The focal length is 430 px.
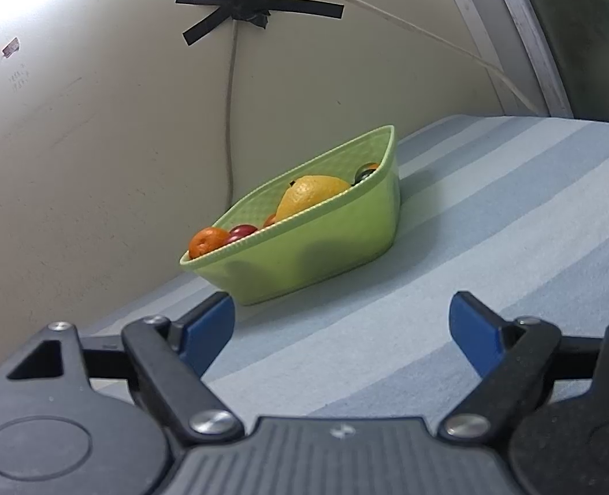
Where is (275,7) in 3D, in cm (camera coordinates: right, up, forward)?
(-3.9, 28.7, 45.9)

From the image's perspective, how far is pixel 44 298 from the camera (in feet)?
1.81

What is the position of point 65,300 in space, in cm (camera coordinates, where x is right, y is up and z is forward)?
(-35.0, -8.5, 55.7)

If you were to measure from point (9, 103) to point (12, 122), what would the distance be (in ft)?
0.09

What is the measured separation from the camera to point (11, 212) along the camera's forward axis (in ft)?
1.67

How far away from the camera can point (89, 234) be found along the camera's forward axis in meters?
0.53

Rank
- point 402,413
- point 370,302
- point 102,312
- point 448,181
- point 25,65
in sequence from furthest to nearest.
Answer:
point 102,312
point 25,65
point 448,181
point 370,302
point 402,413

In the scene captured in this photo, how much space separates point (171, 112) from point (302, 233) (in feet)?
1.05

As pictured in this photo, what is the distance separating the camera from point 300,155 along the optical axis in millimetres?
526

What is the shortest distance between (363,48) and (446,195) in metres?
0.28

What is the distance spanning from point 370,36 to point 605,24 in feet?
0.94

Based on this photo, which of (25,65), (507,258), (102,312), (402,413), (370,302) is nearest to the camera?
(402,413)

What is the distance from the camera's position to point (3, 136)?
0.47 meters

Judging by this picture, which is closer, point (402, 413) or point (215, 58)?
point (402, 413)

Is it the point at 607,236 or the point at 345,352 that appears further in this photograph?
the point at 345,352

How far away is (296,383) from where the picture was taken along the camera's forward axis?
20.6 cm

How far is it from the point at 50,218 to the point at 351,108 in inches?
17.05

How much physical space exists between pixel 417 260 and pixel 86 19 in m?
0.49

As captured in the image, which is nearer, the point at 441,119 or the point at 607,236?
the point at 607,236

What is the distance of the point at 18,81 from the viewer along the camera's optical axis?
45.2 centimetres

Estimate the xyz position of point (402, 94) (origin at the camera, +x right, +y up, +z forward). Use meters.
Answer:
(0.124, 0.194, 0.512)

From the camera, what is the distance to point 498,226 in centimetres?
22.4

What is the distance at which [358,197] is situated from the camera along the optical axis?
9.71 inches
